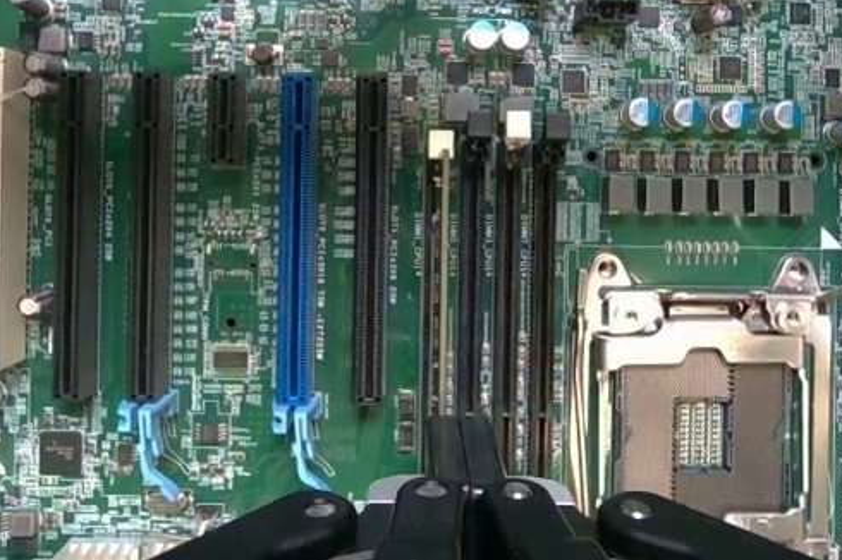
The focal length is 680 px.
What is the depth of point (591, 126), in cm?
19.7
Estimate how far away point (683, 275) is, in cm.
19.6
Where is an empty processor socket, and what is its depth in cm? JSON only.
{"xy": [703, 407], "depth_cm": 19.4}
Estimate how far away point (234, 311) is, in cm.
19.3
